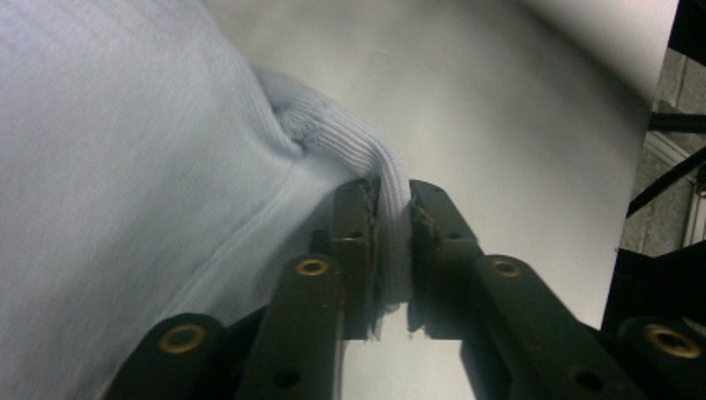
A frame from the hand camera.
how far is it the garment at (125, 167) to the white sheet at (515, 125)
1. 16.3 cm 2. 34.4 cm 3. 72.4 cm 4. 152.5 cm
1.
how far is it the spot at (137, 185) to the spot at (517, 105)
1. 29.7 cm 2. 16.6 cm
2.
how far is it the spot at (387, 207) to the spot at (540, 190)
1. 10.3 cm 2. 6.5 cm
1.
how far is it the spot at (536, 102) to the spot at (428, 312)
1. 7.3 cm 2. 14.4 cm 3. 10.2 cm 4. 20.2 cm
2.
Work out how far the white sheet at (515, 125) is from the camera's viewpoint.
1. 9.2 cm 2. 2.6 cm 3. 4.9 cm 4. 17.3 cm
4.
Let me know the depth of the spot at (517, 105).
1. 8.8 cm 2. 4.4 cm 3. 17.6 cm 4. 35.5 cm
3.
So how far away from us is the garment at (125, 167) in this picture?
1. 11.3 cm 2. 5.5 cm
1.
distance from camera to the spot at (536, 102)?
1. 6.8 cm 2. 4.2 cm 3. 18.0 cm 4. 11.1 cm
3.
